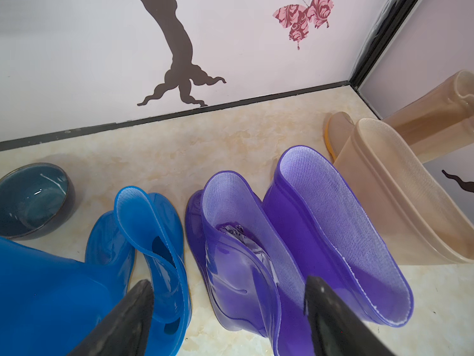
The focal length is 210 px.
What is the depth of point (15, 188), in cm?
41.5
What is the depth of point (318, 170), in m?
0.23
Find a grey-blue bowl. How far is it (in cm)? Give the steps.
Pixel: (27, 200)
Opposite edges: (9, 172), (44, 235)
Size in the image = √((44 - 9)² + (235 - 172)²) = 72 px
Real size ≈ 14.1 cm
Depth = focal length · real size / size in the image = 210 · 14.1 / 72 = 41.1 cm
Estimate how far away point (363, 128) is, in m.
0.27
